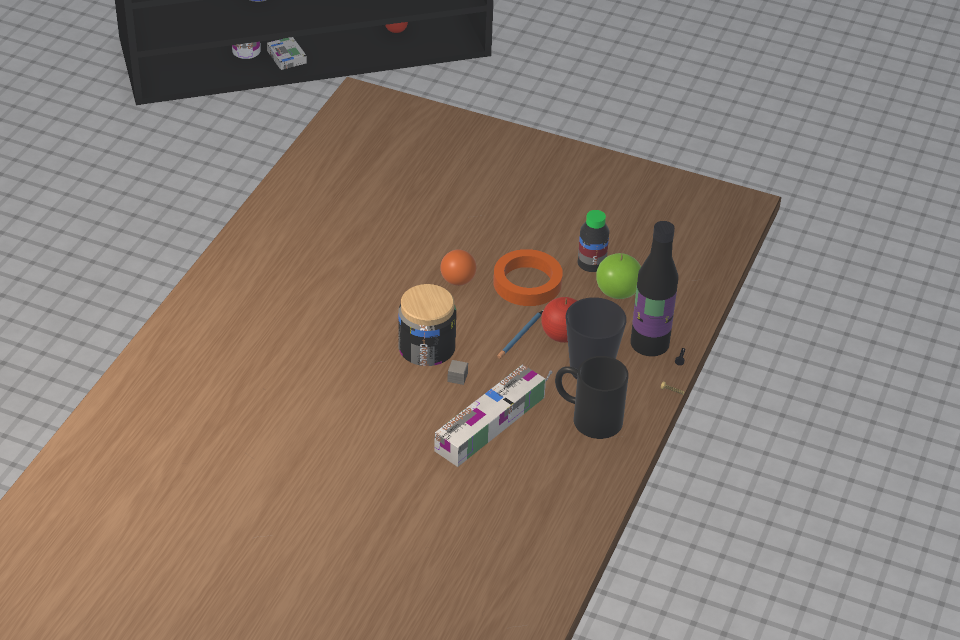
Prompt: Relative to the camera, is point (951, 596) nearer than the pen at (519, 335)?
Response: nope

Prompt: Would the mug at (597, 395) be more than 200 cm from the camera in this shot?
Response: yep

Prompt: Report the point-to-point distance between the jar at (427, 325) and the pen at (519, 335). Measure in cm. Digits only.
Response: 17

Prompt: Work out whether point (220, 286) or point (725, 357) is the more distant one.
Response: point (725, 357)

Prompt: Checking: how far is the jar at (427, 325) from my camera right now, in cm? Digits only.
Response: 280

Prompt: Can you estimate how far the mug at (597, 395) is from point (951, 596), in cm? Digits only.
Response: 123

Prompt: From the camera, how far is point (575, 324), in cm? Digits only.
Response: 283

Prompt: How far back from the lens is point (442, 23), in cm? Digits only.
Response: 492

